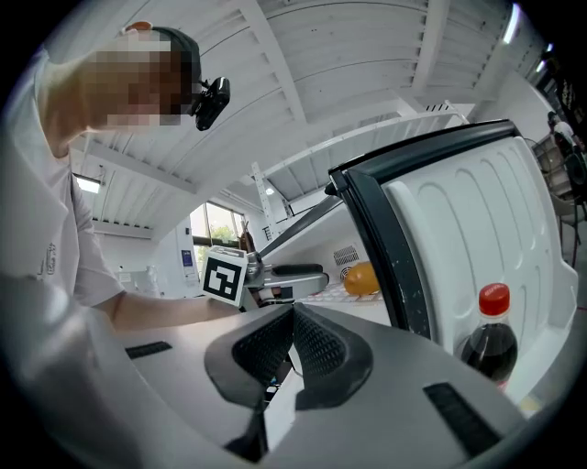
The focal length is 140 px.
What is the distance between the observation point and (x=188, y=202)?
1976 millimetres

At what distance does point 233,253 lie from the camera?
0.204m

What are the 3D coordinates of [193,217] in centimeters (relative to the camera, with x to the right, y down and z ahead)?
(-322.0, -56.0, 388.0)

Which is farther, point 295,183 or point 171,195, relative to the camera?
point 171,195

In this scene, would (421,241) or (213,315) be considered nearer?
(421,241)

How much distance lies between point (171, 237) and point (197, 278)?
1251mm

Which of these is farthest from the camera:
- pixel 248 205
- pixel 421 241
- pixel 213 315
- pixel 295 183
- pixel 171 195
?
pixel 248 205

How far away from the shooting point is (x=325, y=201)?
20.2 centimetres

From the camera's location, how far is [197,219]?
4.003m

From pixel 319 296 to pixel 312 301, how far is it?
39 millimetres

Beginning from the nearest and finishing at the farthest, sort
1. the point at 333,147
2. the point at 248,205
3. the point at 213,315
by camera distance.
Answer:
the point at 213,315 < the point at 333,147 < the point at 248,205

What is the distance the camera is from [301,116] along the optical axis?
1327 mm

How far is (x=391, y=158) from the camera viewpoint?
106 millimetres

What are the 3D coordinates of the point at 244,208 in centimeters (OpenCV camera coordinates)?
(-235.2, -125.7, 628.3)

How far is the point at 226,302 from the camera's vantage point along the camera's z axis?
18.1cm

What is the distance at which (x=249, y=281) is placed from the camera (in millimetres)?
186

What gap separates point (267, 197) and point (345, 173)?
82.5 cm

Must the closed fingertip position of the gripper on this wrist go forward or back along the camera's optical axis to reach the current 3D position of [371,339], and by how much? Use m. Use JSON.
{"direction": "back", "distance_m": 0.053}

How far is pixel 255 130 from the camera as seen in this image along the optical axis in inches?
58.02

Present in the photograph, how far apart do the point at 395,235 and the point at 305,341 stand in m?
0.109

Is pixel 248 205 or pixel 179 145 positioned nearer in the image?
pixel 179 145

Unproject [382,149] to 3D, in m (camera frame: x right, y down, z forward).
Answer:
(0.089, -0.086, 0.114)

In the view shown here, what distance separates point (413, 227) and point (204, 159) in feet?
7.331

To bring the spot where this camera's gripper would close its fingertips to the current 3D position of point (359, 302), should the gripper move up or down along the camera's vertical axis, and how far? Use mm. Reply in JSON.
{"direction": "down", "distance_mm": 63}

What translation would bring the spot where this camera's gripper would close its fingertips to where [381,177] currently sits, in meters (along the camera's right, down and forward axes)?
(0.088, -0.107, 0.005)

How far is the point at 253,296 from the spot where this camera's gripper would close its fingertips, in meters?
0.102

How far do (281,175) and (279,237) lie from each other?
2.676 feet
